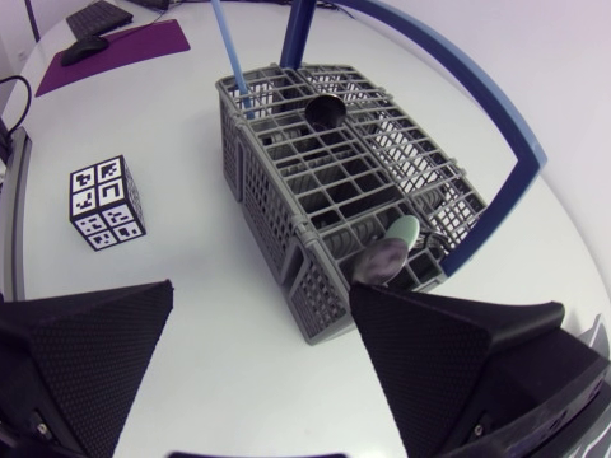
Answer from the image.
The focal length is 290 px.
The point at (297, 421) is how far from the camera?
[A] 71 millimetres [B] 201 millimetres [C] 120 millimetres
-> [B]
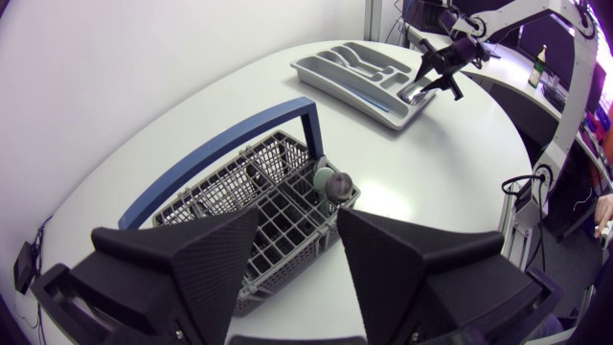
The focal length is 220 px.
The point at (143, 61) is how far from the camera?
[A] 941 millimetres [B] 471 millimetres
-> [B]
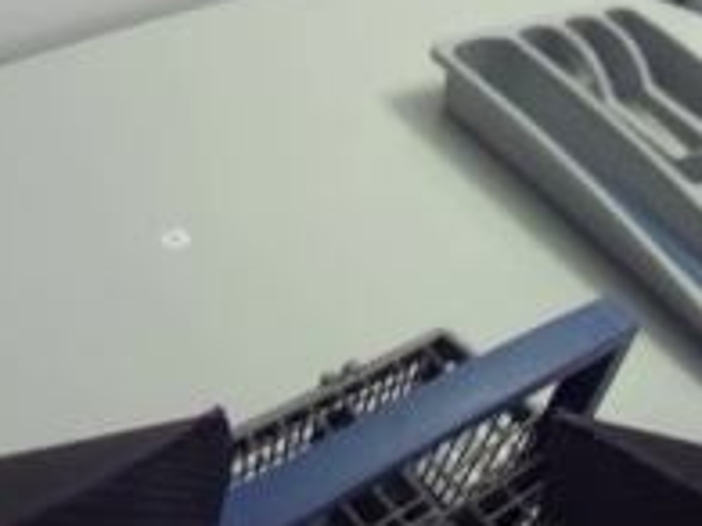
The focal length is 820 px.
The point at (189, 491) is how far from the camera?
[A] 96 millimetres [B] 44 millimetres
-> [A]
